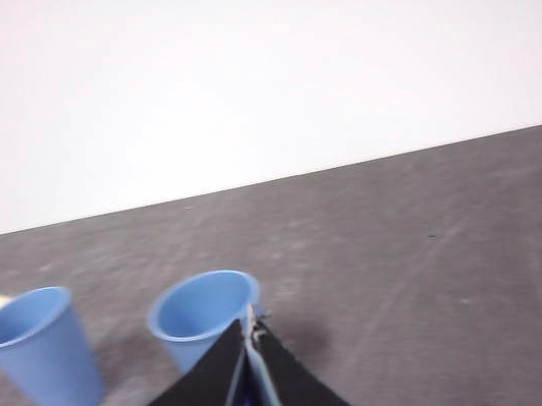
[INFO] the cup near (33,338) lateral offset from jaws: left: 173mm
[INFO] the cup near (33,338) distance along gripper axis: 204mm
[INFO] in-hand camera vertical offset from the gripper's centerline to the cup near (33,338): down: 134mm
